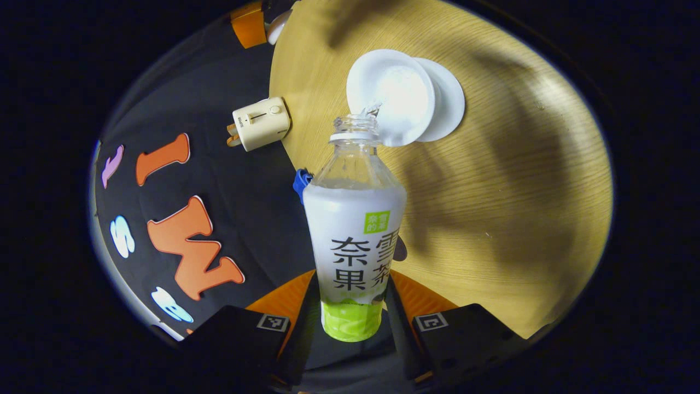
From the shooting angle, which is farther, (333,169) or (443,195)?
(443,195)

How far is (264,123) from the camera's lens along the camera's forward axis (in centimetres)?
42.3

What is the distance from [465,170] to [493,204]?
52mm

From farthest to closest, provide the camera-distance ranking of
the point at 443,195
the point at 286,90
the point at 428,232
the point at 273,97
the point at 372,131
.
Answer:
the point at 273,97 → the point at 286,90 → the point at 428,232 → the point at 443,195 → the point at 372,131

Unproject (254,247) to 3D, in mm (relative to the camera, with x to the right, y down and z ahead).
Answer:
(-351, 189, 547)

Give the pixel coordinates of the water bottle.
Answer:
[354,241]

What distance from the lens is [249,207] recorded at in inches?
22.34

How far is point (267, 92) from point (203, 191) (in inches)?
24.32

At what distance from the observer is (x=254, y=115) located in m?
0.393

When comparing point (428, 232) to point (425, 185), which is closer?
point (425, 185)

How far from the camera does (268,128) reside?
447 mm

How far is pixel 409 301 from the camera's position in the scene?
0.284 feet

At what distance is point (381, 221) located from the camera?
0.265ft

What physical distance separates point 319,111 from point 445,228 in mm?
335

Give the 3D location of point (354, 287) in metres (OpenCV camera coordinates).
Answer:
(0.002, 0.058, 0.093)

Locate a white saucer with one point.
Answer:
(451, 102)

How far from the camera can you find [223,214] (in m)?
0.506

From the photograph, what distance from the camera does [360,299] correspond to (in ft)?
0.317

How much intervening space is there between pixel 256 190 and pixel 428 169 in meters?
0.603

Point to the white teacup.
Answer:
[395, 98]
